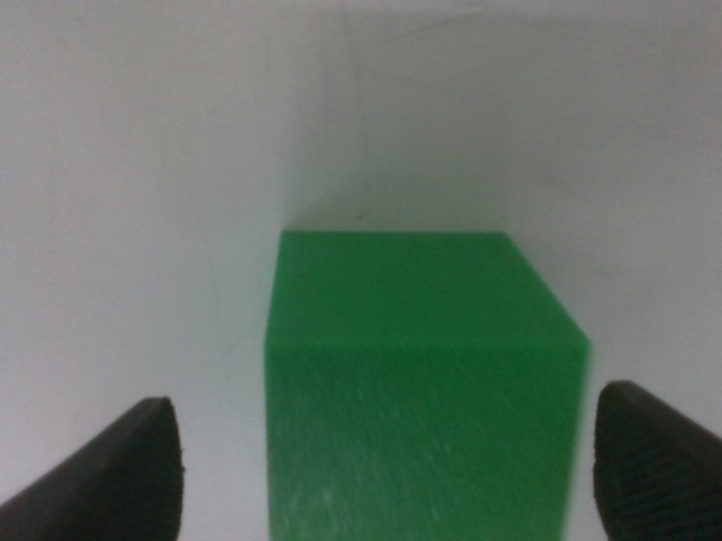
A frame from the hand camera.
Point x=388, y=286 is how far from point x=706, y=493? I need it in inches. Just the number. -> 2.5
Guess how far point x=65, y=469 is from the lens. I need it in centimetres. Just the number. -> 9.2
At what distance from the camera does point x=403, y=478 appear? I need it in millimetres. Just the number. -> 115
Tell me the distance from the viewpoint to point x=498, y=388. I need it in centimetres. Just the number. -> 11.3
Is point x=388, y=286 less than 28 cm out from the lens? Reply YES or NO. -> YES
